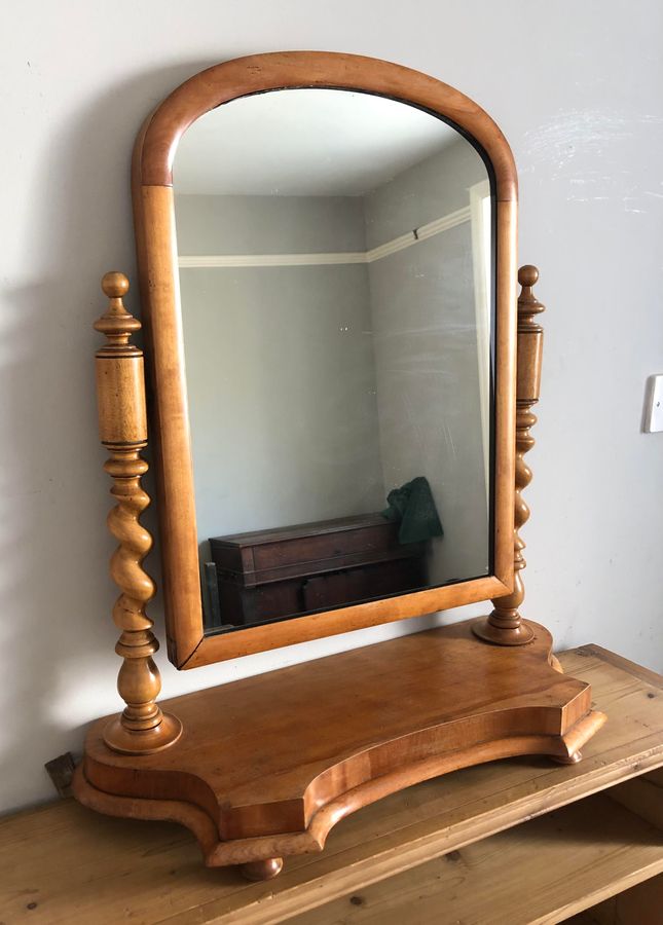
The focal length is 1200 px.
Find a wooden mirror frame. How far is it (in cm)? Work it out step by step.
Pixel: (173, 349)
Edge pixels: (286, 642), (306, 51)
Size in the image = √((306 − 286)² + (642 − 51)²) = 591 px
True size ≈ 63.5 cm
Depth = focal length × true size ÷ size in the image = 1200 × 63.5 ÷ 591 = 128.9 cm
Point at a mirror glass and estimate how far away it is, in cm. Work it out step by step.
Pixel: (334, 352)
Edge pixels: (330, 93), (338, 606)
Size in the image = √((338 − 330)² + (606 − 93)²) = 513 px
True size ≈ 58.4 cm
Depth = focal length × true size ÷ size in the image = 1200 × 58.4 ÷ 513 = 136.6 cm
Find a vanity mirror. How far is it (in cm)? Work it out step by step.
Pixel: (323, 453)
Edge pixels: (310, 848), (335, 59)
Size in the image = √((335 − 310)² + (848 − 59)²) = 789 px
True size ≈ 88.3 cm
Depth = focal length × true size ÷ size in the image = 1200 × 88.3 ÷ 789 = 134.3 cm
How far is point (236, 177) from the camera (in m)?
1.295
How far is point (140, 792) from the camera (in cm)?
124.0
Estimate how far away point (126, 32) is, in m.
1.265
